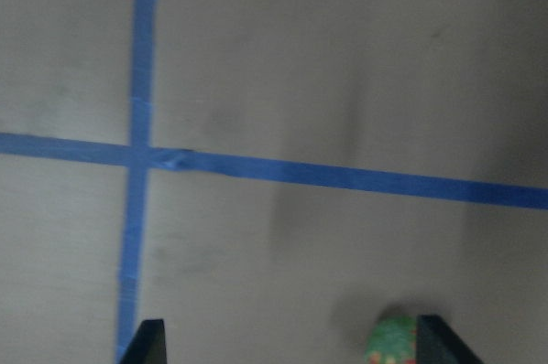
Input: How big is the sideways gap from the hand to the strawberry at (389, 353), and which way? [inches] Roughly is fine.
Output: 2in right
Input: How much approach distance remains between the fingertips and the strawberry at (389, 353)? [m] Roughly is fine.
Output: 0.03m
